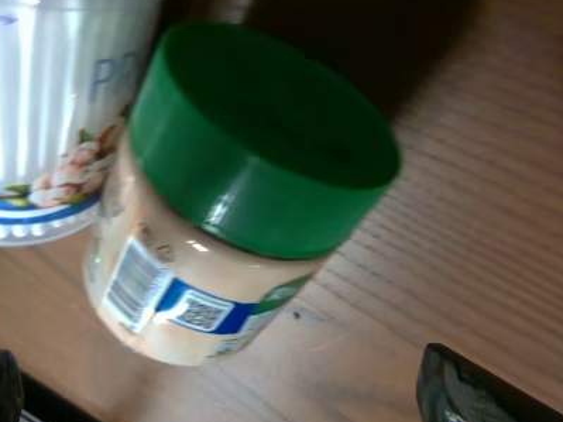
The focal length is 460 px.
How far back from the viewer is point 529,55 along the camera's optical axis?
127mm

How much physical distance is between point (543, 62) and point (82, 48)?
0.113 m

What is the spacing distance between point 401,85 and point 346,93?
0.061ft

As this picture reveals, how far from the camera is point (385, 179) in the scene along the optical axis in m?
0.108

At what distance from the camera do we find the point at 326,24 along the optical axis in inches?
5.31

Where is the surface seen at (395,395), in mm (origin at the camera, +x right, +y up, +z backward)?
(48, -79, -204)

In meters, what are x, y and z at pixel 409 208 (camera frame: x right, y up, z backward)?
(0.041, 0.001, -0.157)

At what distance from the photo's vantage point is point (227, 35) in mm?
120

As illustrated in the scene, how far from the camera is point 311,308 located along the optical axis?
0.193 metres

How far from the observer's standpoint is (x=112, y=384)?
27.6 centimetres

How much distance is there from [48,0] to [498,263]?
148 mm

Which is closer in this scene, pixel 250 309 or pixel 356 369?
pixel 250 309

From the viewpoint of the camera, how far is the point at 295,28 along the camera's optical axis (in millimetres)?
138

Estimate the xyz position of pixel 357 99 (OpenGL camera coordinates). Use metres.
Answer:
(0.020, 0.031, -0.132)

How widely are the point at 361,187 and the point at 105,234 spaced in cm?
6.9

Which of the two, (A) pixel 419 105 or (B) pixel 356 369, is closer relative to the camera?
(A) pixel 419 105

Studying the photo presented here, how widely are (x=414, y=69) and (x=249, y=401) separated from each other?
0.182 m

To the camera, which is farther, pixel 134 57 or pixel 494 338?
pixel 494 338

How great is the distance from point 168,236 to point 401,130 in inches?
3.14

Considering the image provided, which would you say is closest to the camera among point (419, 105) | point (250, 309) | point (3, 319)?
point (250, 309)

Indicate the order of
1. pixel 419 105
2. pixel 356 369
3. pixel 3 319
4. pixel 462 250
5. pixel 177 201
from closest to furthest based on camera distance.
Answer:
pixel 177 201
pixel 419 105
pixel 462 250
pixel 356 369
pixel 3 319

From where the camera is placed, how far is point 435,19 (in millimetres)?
128

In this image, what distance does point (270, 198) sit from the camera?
3.71 inches
